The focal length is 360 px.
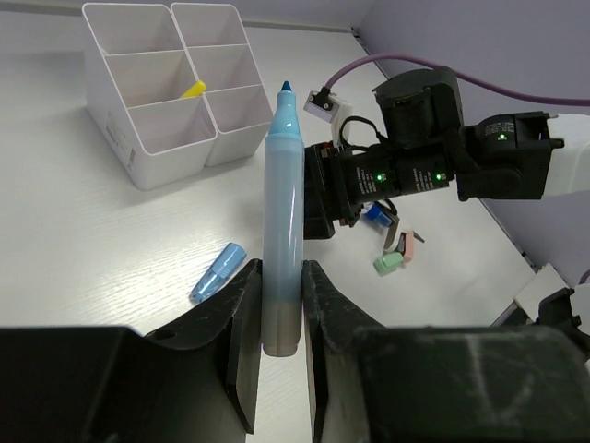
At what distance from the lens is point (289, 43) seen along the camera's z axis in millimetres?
740

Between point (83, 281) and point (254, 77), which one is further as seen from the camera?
point (254, 77)

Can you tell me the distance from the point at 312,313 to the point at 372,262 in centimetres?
46.3

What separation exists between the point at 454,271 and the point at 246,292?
58.6 cm

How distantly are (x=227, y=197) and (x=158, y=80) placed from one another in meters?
0.162

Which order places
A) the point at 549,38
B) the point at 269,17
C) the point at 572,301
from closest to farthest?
the point at 572,301 → the point at 549,38 → the point at 269,17

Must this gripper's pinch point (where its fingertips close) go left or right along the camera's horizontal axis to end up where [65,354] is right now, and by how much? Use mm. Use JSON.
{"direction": "left", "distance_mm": 16}

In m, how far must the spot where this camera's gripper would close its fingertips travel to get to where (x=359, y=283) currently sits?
0.374

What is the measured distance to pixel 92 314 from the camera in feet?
1.120

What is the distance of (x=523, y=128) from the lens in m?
0.315

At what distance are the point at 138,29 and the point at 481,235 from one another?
667 millimetres

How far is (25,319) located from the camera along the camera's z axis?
31.6cm

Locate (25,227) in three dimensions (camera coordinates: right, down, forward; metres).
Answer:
(-0.270, 0.001, 0.353)

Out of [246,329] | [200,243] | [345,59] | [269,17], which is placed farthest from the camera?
[345,59]

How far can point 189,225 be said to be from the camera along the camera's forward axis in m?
0.433

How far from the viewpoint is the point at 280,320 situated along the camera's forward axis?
0.120m

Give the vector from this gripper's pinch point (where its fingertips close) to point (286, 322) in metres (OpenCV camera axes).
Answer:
(0.002, 0.016, -0.028)

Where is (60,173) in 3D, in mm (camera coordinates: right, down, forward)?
(-263, -59, 395)

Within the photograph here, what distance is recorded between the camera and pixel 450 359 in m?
0.033

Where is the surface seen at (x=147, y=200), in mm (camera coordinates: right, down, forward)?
(-177, -31, 426)

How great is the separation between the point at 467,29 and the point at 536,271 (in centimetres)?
52.8

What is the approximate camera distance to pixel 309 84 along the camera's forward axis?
69.6 cm

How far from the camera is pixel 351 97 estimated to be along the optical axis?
74.2cm

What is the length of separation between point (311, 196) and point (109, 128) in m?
0.249

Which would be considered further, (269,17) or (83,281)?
(269,17)

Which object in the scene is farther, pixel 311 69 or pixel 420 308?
pixel 311 69

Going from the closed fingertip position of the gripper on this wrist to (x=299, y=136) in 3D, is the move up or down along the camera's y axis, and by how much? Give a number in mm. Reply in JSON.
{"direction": "up", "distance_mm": 50}
